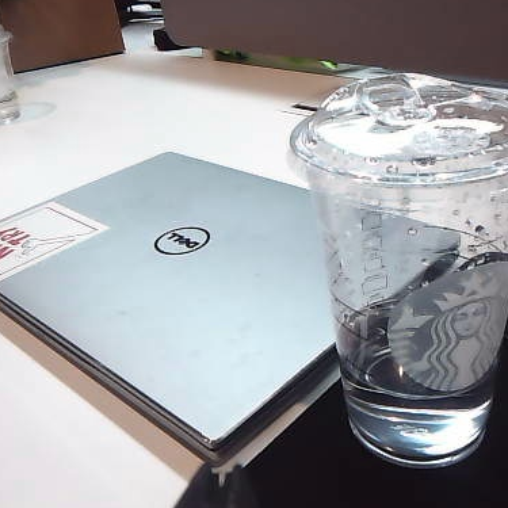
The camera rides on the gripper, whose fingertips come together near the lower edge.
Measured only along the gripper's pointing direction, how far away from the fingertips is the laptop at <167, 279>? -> roughly 10.6 inches
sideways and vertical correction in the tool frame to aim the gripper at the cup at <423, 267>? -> right by 2.2 inches, then down by 1.4 inches
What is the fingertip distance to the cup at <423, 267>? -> roughly 5.3 inches
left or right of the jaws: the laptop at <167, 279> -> left
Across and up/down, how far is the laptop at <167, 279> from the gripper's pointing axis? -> left by 2.8 inches, then down by 5.7 inches
